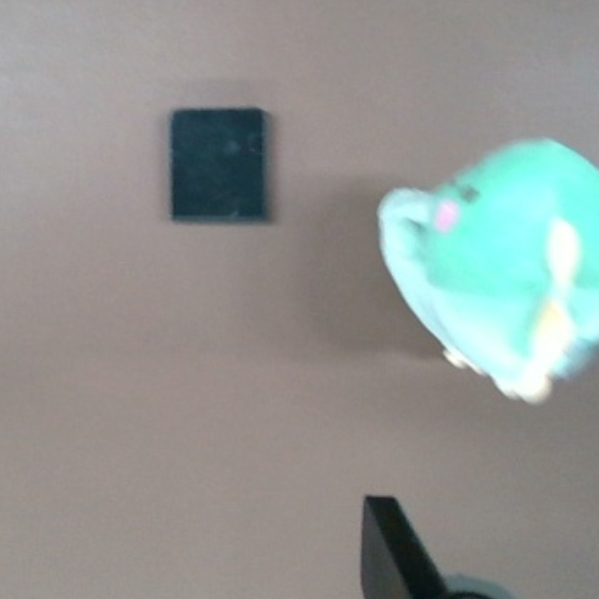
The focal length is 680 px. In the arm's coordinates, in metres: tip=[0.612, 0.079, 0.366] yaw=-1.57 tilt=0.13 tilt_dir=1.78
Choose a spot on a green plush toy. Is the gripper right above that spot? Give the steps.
Green plush toy: at (512, 260)
Where the gripper would land: (253, 275)
Offset right in the image ≈ 0.134 m
Offset up in the image ≈ 0.037 m
Image right, in the arm's axes = (cos(yaw), sin(yaw)) = (cos(-1.57), sin(-1.57)) = (0.001, -1.000)
Image up, in the arm's axes = (-sin(yaw), cos(yaw)) = (1.000, 0.001)
Move = offset right * image right + offset up * image up = 0.134 * (0.001, -1.000) + 0.037 * (1.000, 0.001) = (0.037, -0.134) m
Goal = tip + move = (0.612, 0.079) + (0.037, -0.134) = (0.649, -0.055) m
Length of the move = sqrt(0.037^2 + (-0.134)^2) = 0.139 m
Lined up (within 0.02 m)? 0.139 >= 0.02, so no
